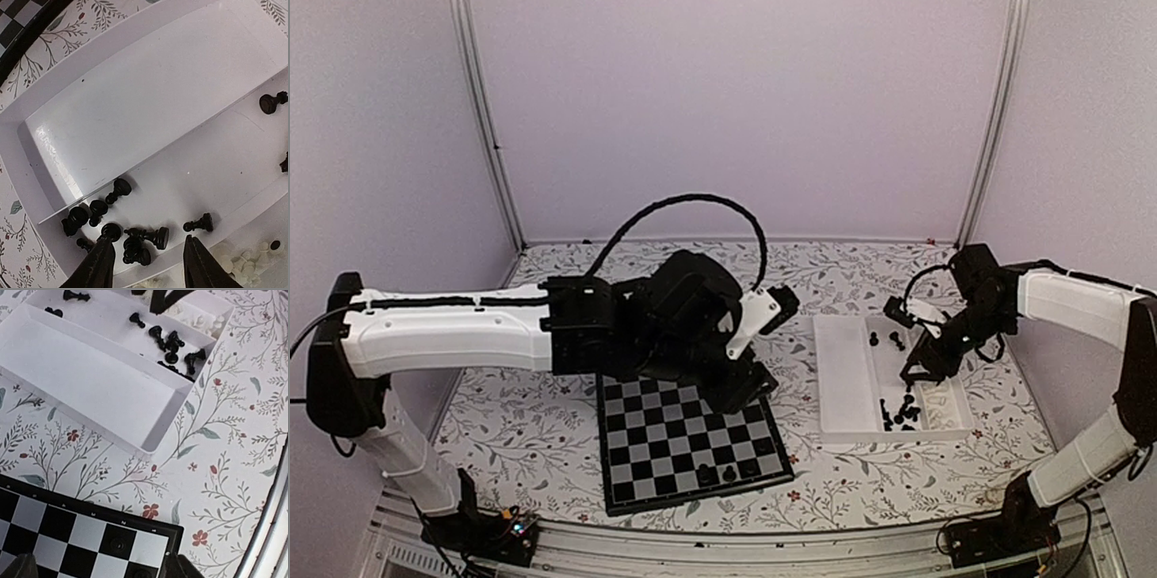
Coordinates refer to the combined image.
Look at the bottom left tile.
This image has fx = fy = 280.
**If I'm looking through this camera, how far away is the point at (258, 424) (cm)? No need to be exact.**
Looks like 34 centimeters.

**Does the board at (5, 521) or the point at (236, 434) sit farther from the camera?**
That's the point at (236, 434).

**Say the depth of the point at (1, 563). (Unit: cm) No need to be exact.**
Close to 24 centimeters.

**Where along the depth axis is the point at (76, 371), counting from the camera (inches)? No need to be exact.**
Somewhere near 13 inches.

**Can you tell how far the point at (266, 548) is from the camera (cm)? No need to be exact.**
Roughly 29 centimeters.

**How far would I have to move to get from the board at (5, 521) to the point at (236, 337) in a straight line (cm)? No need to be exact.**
Roughly 40 centimeters in a straight line.

